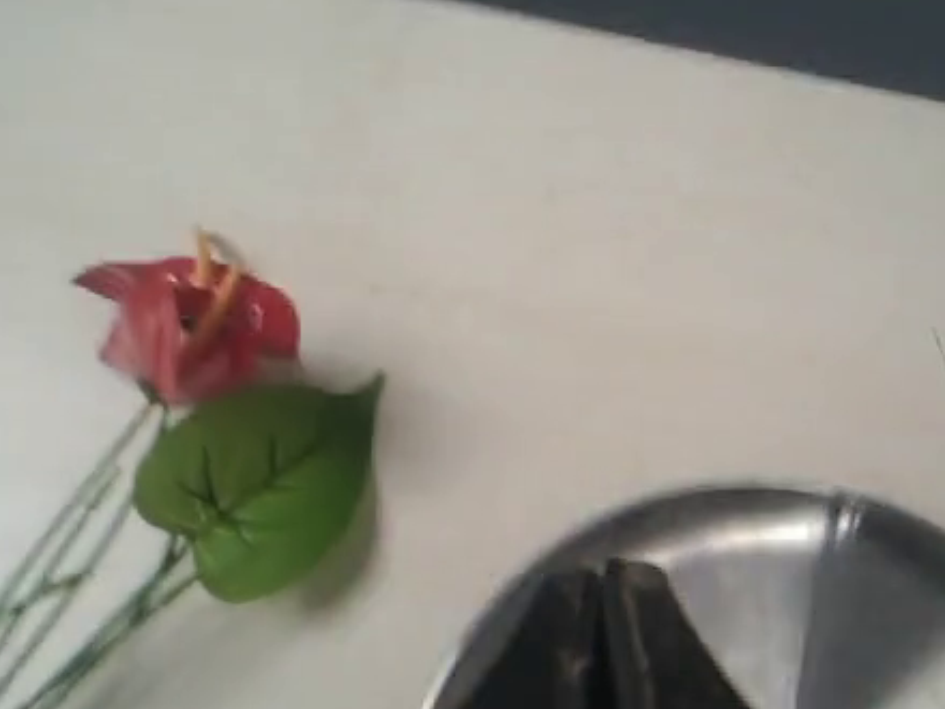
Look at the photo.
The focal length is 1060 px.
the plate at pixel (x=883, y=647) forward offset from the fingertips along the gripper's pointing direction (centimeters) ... 23.1
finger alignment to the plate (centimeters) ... right 10.6; down 16.8
